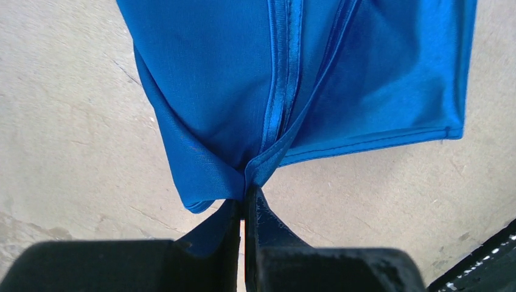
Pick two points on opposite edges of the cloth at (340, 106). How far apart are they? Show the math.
True size ≈ 16.6 cm
Edges: (153, 106), (464, 106)
Size in pixels = 464 - 153 = 311 px
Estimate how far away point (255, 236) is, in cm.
8.1
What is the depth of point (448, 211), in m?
0.19
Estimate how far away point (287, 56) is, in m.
0.12
